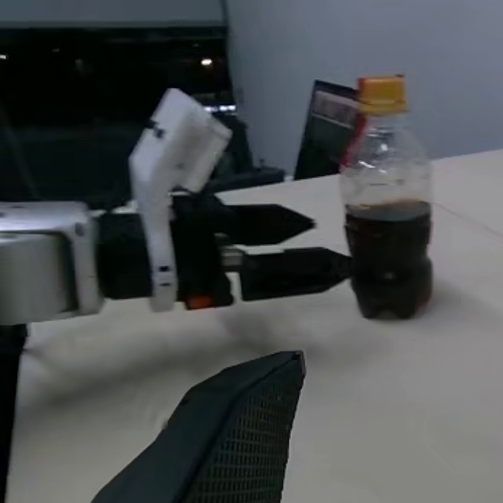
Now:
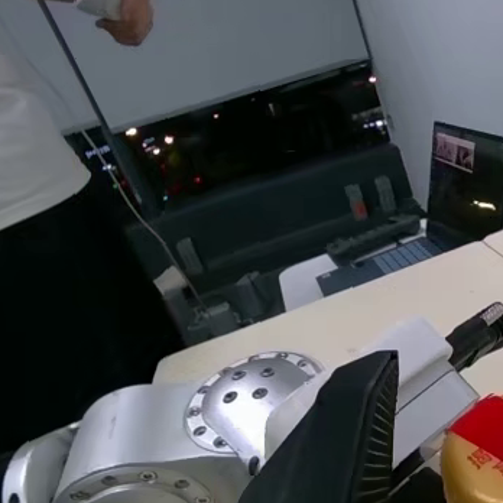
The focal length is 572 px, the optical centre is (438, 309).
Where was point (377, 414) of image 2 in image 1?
on the gripper
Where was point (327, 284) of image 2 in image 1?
hidden
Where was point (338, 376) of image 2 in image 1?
on the gripper
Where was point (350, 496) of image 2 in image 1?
on the gripper
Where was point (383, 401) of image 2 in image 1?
on the gripper
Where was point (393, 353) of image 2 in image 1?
on the gripper
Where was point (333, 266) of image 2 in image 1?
hidden
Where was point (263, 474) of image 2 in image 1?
on the gripper
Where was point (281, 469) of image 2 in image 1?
on the gripper
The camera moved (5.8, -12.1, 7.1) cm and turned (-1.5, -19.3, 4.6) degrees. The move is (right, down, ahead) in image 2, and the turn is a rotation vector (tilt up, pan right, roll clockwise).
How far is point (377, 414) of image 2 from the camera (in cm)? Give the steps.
Same point in image 1: it moves with the camera, so can't triangulate
Estimated depth ≈ 7.9 cm
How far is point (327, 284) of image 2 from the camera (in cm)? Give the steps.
Same point in image 1: hidden, so can't triangulate
Estimated depth ≈ 105.4 cm
